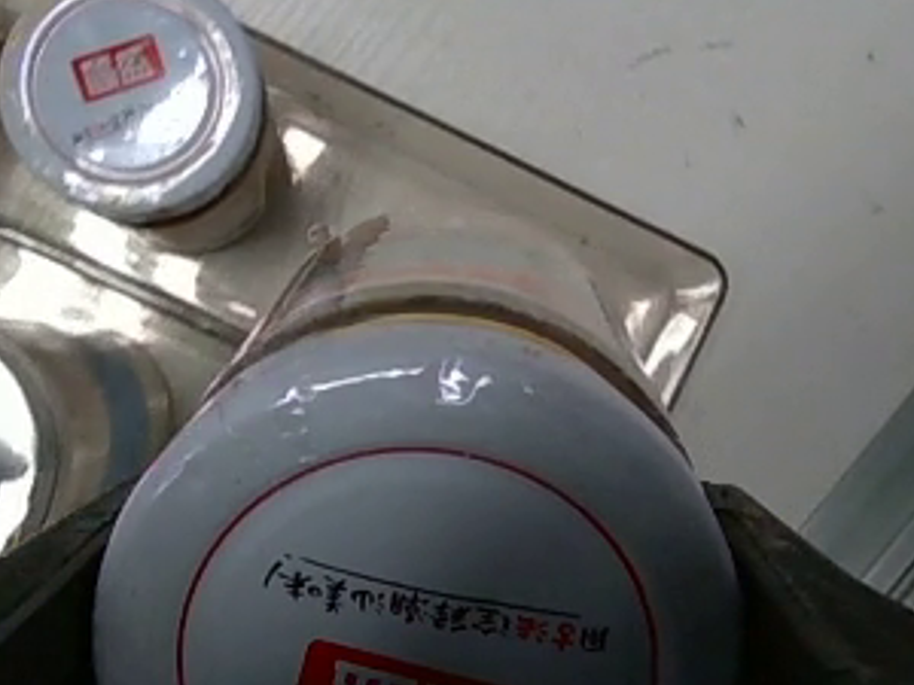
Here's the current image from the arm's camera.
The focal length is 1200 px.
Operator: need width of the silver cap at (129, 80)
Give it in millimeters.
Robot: It's about 60 mm across.
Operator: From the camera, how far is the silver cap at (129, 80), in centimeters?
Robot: Depth: 28.5 cm.
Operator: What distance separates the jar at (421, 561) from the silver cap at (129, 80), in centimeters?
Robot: I get 21.3 cm.
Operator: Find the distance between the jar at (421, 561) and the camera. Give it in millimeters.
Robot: Roughly 108 mm.
